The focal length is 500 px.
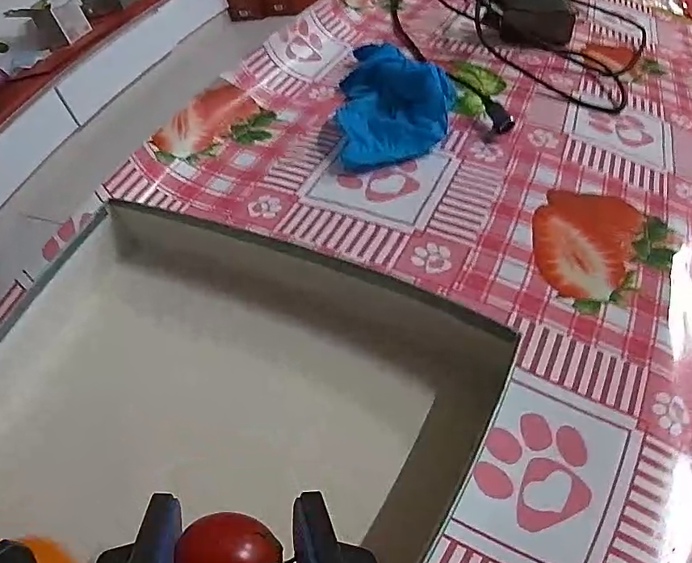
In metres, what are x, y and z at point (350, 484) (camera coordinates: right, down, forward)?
(0.003, 0.071, 0.166)

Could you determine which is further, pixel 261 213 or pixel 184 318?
pixel 261 213

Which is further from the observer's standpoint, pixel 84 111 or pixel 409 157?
pixel 84 111

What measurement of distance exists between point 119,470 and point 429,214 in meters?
0.19

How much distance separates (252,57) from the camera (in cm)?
33.8

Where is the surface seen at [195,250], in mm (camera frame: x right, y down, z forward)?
(-70, -16, 229)

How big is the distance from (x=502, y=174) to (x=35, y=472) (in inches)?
11.05

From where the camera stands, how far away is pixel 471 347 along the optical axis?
0.570 feet

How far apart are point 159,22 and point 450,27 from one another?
1627mm

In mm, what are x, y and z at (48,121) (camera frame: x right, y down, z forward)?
(-898, -558, 1334)

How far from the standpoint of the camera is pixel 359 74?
1.080ft

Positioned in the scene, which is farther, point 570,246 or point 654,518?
point 570,246

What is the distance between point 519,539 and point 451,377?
0.214 ft

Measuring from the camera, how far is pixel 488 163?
0.27 meters

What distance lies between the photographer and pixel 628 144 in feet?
0.91

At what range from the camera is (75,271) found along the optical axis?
0.23 meters

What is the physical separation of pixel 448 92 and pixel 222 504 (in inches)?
10.38

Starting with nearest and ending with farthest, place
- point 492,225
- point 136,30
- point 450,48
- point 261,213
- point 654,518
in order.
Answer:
point 654,518, point 492,225, point 261,213, point 450,48, point 136,30

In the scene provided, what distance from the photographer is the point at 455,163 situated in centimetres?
27.7

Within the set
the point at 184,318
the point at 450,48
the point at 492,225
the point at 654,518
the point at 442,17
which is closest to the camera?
the point at 654,518

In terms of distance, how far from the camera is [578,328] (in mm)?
201

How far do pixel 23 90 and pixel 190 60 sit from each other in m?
0.66

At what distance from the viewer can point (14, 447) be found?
0.19 meters
